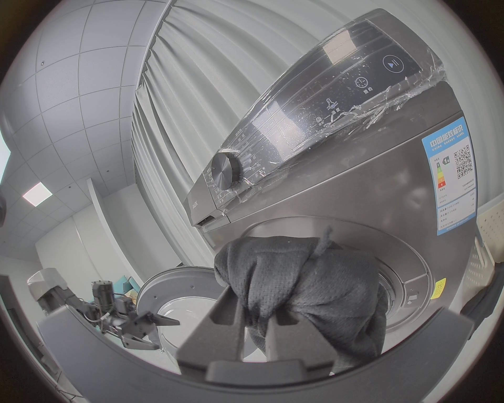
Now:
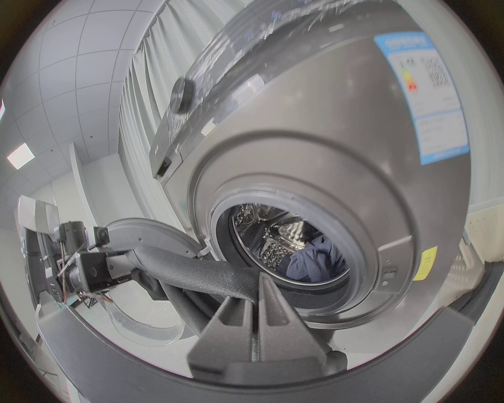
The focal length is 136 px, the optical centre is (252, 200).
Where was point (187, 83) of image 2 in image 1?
[232, 161]
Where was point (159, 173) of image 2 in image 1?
[199, 224]
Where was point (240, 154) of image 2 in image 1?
[292, 225]
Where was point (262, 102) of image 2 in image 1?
[315, 195]
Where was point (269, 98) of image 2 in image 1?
[323, 193]
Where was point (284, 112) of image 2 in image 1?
[335, 205]
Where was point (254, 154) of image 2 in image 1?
[306, 227]
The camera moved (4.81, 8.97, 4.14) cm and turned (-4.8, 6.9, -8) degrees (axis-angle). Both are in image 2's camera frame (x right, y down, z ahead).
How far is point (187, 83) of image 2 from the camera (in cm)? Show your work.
Match in image 1: (232, 161)
Lens distortion: too large to triangulate
Depth by eye ~ 14.5 cm
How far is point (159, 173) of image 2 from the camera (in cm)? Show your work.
Match in image 1: (199, 224)
Lens distortion: too large to triangulate
Depth by eye ~ 33.6 cm
